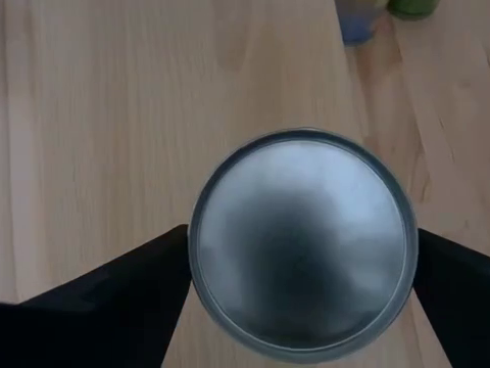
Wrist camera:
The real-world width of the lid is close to 66 mm.
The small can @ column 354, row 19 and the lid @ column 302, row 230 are 298 mm apart.
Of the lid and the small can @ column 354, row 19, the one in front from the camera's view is the lid.
